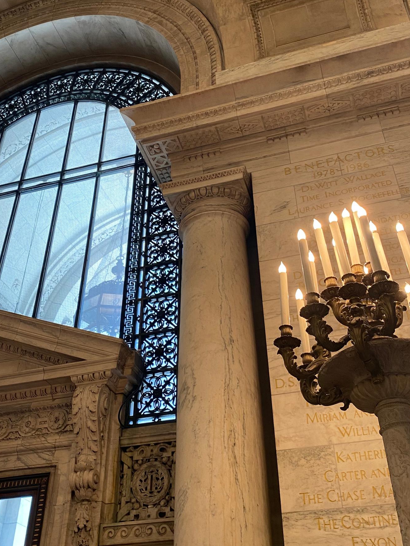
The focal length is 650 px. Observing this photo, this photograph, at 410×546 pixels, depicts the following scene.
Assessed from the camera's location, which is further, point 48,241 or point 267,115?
point 48,241

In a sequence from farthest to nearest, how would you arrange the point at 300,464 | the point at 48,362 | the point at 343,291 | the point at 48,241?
1. the point at 48,241
2. the point at 48,362
3. the point at 300,464
4. the point at 343,291

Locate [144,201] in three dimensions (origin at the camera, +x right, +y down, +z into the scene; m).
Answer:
(-0.79, -0.94, 8.45)

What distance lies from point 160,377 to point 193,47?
4129mm

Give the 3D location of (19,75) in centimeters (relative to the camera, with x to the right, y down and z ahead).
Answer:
(-312, -332, 1063)

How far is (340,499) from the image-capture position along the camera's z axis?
4.31 meters

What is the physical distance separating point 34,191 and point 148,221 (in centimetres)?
204

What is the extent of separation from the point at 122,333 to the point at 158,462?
1.64 m

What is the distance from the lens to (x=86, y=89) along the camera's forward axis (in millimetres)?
10041

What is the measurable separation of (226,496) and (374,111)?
3783 millimetres

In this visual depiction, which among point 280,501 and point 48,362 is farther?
point 48,362

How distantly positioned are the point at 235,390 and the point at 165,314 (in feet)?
7.91

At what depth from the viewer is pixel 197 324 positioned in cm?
541

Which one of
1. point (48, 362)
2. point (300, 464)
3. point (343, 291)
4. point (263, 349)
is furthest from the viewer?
point (48, 362)

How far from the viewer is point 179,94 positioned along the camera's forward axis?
21.7ft

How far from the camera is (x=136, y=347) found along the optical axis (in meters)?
7.12

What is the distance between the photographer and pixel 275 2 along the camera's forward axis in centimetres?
756

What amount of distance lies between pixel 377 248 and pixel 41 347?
4860mm

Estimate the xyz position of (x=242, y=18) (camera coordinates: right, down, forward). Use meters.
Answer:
(0.45, -3.05, 7.61)

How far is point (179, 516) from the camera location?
459 cm

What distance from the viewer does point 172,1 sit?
8.68 metres

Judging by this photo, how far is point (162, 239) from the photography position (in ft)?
26.1

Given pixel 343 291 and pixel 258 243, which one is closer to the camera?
pixel 343 291
